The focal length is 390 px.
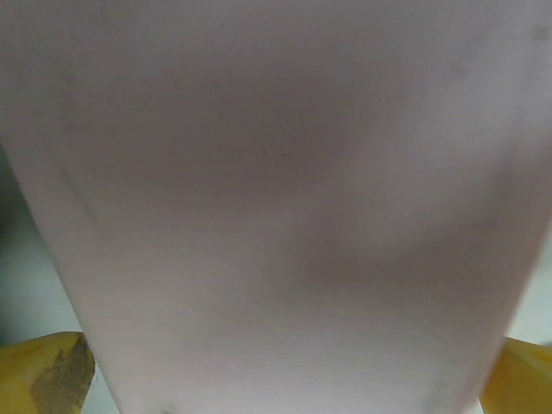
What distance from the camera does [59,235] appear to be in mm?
70

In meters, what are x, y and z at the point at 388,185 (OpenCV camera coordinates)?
(0.018, -0.003, 0.061)

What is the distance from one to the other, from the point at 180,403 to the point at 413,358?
0.054 m

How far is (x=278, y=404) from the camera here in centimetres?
8.7

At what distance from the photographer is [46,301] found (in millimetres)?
113

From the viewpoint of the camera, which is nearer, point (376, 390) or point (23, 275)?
point (376, 390)

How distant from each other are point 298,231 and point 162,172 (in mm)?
24

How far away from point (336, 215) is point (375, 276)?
15 millimetres

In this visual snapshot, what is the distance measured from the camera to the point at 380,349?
0.255 ft

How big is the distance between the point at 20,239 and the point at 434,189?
10.2 cm

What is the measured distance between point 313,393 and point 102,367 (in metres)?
0.048

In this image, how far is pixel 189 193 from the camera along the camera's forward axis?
0.209 ft

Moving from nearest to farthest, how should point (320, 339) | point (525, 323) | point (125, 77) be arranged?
1. point (125, 77)
2. point (320, 339)
3. point (525, 323)

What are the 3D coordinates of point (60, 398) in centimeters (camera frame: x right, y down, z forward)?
(-4.7, 4.2, 8.2)

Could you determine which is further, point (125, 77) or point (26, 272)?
point (26, 272)

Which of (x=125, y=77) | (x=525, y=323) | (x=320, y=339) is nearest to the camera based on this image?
(x=125, y=77)

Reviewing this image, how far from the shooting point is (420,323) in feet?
0.243

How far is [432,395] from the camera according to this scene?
8.4 cm

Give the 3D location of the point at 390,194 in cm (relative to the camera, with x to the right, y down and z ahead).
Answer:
(1.8, -0.2, 6.1)

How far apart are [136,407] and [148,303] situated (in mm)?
34

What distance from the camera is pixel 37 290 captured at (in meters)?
0.111

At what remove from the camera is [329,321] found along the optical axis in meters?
0.074

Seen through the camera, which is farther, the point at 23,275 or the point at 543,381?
the point at 23,275
